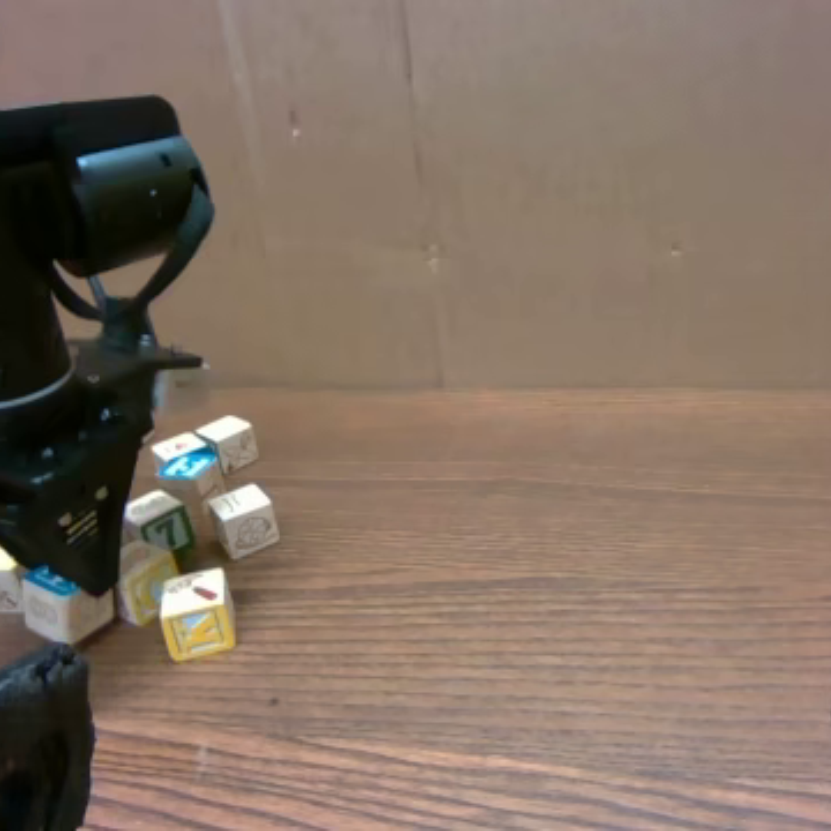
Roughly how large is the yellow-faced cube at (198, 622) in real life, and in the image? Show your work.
True span: about 4.1 cm
Opposite edges: (187, 574), (207, 655)
Apparent span = sqrt((207 - 187)^2 + (655 - 574)^2) = 83 px
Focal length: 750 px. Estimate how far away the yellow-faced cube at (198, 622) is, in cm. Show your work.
Depth = focal length * true span / apparent span = 750 * 4.1 / 83 = 37.0 cm
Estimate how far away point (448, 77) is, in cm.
55.1
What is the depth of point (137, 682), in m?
0.360
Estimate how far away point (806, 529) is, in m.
0.427
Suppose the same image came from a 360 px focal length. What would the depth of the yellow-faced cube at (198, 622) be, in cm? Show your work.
Depth = focal length * true span / apparent span = 360 * 4.1 / 83 = 17.8 cm
